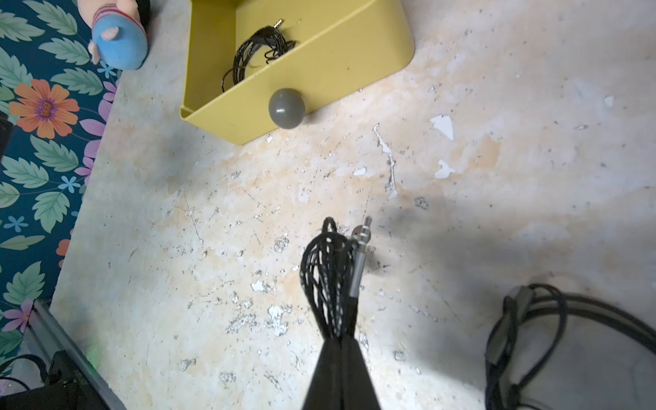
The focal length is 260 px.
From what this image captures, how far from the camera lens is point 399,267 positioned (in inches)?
6.34

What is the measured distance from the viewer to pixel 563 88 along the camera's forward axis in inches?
5.29

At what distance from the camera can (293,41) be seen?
258 millimetres

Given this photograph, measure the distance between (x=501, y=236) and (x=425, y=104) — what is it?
93 millimetres

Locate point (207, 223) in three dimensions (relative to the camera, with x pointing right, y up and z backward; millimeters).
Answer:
(-130, -19, -279)

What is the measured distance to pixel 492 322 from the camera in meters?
0.13

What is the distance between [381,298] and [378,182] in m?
0.07

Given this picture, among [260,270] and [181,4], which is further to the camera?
[181,4]

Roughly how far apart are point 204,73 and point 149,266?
0.23 metres

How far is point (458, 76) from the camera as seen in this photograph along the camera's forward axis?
0.17m

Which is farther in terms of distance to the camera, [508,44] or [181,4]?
[181,4]

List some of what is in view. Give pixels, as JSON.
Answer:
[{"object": "slim metal plug", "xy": [359, 257]}]

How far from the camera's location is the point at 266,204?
237 millimetres

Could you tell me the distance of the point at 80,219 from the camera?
0.51 metres

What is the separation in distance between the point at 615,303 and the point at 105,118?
852 mm

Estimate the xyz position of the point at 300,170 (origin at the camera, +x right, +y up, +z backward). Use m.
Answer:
(-0.023, 0.028, -0.223)

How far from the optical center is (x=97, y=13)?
1.469 feet

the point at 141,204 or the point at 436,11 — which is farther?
the point at 141,204
